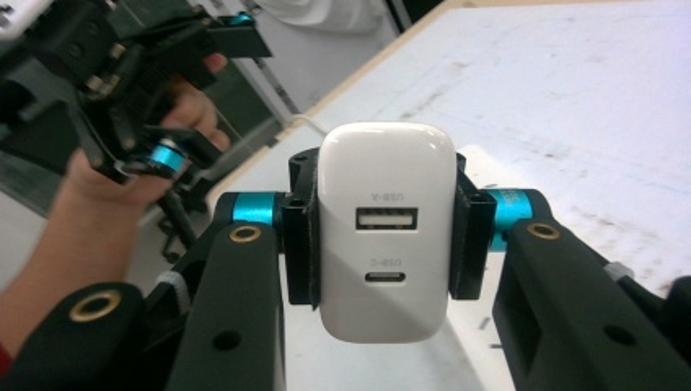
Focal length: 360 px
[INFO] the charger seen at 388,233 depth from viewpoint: 8.7 cm.
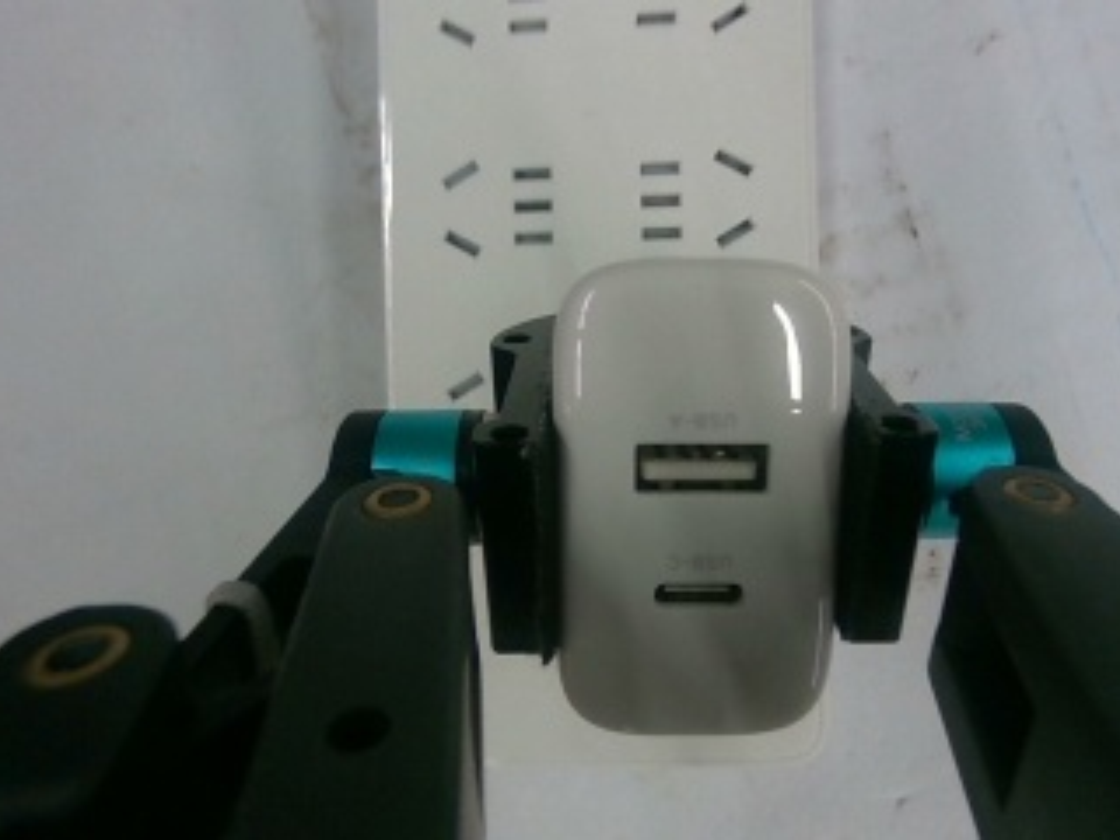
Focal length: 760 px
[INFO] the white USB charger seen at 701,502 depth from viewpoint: 9.2 cm.
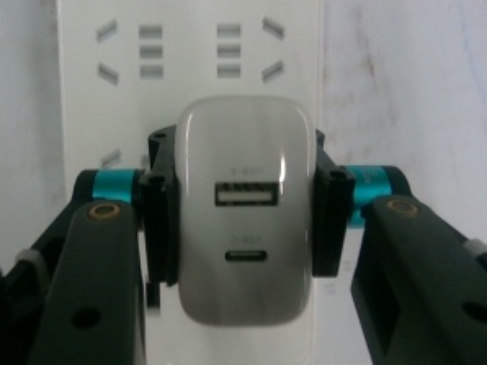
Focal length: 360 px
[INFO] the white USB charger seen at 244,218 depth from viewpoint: 8.5 cm.
